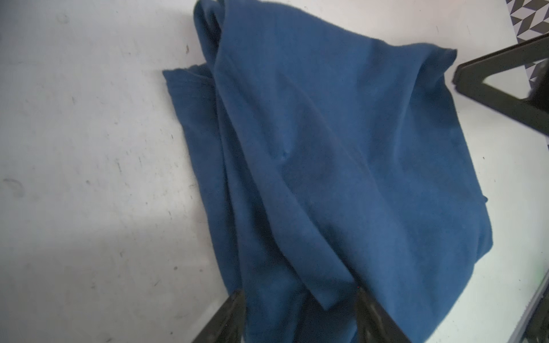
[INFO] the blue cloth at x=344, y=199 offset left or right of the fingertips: 2.9 cm to the right.
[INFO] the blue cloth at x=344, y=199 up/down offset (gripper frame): 3.6 cm up.
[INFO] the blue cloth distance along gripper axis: 2.1 cm.
